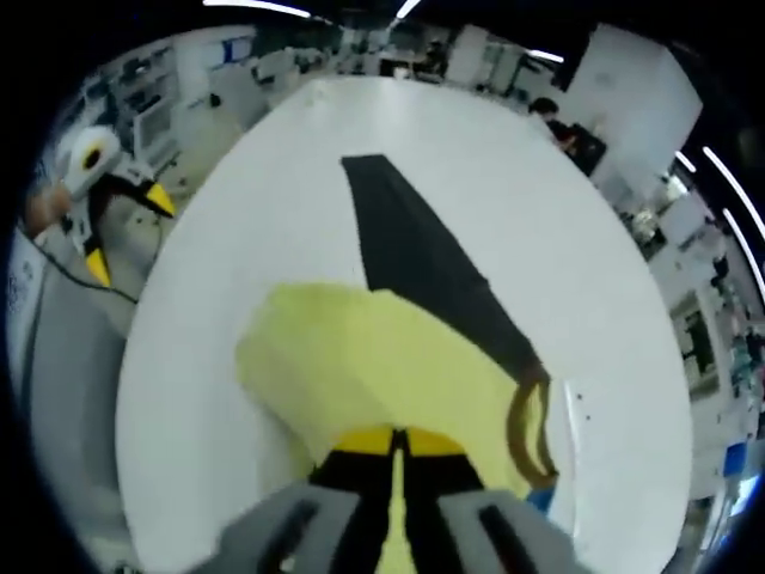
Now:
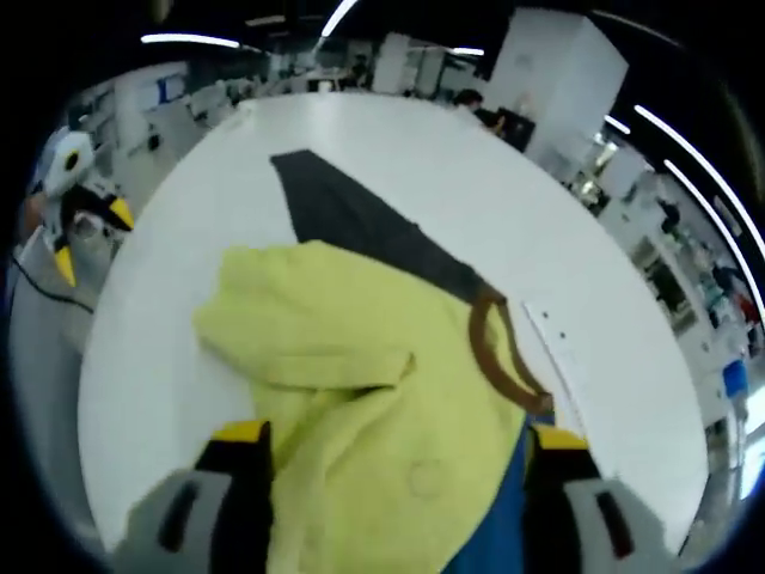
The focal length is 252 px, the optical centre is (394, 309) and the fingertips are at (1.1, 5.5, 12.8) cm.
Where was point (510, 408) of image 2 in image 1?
[521, 483]
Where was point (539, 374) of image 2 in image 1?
[555, 453]
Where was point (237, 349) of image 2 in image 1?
[276, 406]
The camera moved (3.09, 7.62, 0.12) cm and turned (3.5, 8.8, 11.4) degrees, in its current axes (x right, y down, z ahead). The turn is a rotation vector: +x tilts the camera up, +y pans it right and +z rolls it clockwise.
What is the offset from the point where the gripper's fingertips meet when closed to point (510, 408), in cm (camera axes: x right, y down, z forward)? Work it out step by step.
Same point in image 1: (521, 483)
Lens distortion: too large to triangulate
Depth ≈ 19.9 cm
Right of the camera ≈ 10.6 cm
Down from the camera ≈ 9.0 cm
From the fingertips = (right, down, depth) - fingertips = (10.6, 9.0, 19.9) - (1.1, 5.5, 12.8) = (9.5, 3.5, 7.1) cm
Between the fingers? no
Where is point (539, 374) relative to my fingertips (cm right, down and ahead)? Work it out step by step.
Same point in image 1: (555, 453)
Lens distortion: too large to triangulate
Depth ≈ 23.0 cm
Right of the camera ≈ 15.4 cm
Down from the camera ≈ 7.0 cm
From the fingertips = (right, down, depth) - fingertips = (15.4, 7.0, 23.0) - (1.1, 5.5, 12.8) = (14.3, 1.5, 10.2) cm
Between the fingers? no
